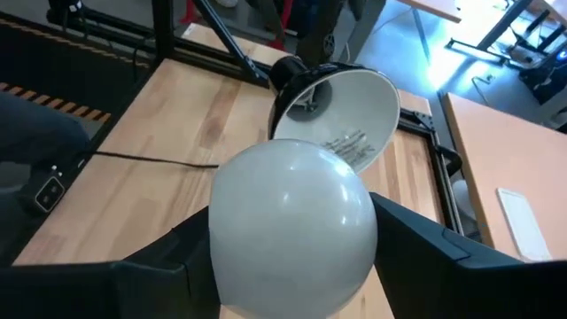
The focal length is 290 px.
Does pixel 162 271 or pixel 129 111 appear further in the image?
pixel 129 111

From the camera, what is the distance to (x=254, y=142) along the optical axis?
2.102 feet

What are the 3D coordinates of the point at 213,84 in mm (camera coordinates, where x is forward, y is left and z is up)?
(713, 171, 187)

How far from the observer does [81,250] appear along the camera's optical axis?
1.406 ft

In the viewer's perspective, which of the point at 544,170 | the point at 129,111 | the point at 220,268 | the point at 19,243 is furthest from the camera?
the point at 544,170

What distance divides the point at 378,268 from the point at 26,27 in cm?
233.1

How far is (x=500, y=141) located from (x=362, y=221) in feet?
3.48

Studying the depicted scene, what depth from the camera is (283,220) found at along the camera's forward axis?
7.3cm

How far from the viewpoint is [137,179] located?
0.52 m

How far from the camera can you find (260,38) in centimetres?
227.4

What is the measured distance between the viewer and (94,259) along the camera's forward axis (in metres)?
0.43

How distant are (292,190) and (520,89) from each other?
13.101 feet

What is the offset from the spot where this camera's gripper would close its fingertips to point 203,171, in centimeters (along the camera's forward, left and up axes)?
(45.3, 16.4, -0.4)

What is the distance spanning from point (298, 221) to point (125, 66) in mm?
1939

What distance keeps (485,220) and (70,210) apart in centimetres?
86.1

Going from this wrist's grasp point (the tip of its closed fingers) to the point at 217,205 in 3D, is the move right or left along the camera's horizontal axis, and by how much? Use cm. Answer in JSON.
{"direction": "left", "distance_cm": 2.8}

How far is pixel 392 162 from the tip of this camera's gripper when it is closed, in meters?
0.66

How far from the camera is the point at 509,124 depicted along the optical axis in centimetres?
98.3

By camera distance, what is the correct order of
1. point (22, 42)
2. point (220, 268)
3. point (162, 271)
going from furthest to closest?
point (22, 42) → point (220, 268) → point (162, 271)

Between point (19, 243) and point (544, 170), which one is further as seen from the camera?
point (544, 170)

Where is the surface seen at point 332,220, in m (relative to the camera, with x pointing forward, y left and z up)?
(0.075, -0.013, -0.016)

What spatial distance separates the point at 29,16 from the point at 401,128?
222.1cm

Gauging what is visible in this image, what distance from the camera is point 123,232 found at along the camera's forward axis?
45.9 cm

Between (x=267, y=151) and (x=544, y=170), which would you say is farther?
(x=544, y=170)

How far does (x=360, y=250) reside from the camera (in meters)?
0.08

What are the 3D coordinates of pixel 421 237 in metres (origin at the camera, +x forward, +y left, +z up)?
(0.070, -0.034, -0.019)

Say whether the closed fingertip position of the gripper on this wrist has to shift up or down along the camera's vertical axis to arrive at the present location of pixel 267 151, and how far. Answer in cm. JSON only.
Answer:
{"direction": "up", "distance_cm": 2.1}
